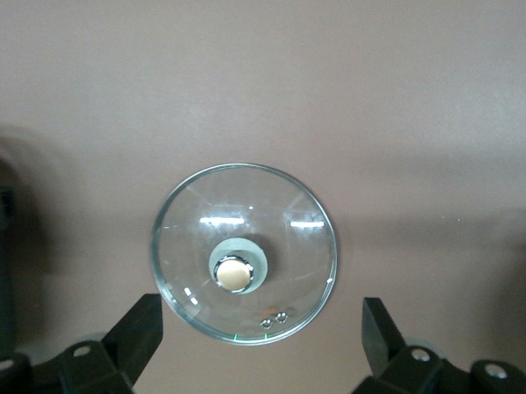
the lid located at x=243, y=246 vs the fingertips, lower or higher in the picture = Higher
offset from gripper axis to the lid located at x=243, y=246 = Left: 4 cm, then down: 3 cm
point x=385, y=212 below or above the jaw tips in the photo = Above
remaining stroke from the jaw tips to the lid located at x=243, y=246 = 23 cm
